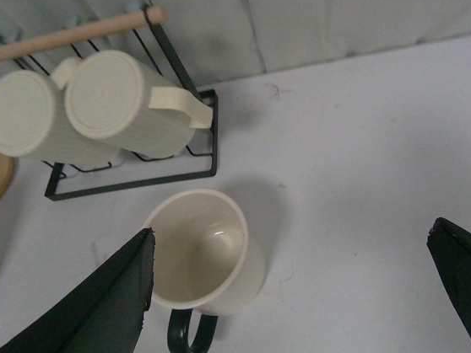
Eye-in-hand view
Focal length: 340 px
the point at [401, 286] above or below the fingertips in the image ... Below.
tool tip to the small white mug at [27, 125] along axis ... 17.5 cm.
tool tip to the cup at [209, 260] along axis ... 16.3 cm.
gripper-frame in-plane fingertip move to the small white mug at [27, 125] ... Left 19.3 cm, then down 4.7 cm.
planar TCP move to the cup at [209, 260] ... Left 4.9 cm, then down 19.2 cm.
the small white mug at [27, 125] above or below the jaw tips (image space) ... Above.
